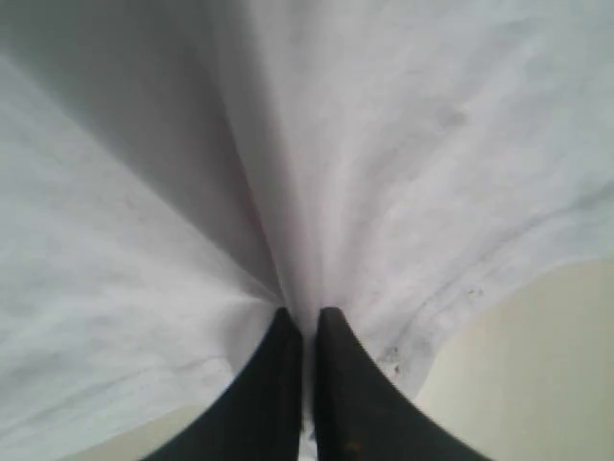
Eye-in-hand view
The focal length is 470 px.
<question>camera to the point at (303, 330) longer than camera to the point at (233, 426)? True or false?</question>
<answer>True.</answer>
<question>camera to the point at (534, 243) longer than camera to the point at (283, 381)? True or false?</question>
<answer>True.</answer>
<question>camera to the point at (136, 434) longer than camera to the point at (318, 384)? True or false?</question>
<answer>True.</answer>
<question>Checking: how far is the point at (590, 429) from my camera right now? Measure in mm. No need to be exact. Write numbers in words.</question>
<answer>Two hundred twenty-one millimetres.</answer>
<question>Please estimate how far the point at (283, 381) lies from the point at (590, 429). Measure in mm. No need to be exact. Write numbers in words.</question>
<answer>Two hundred seven millimetres.</answer>
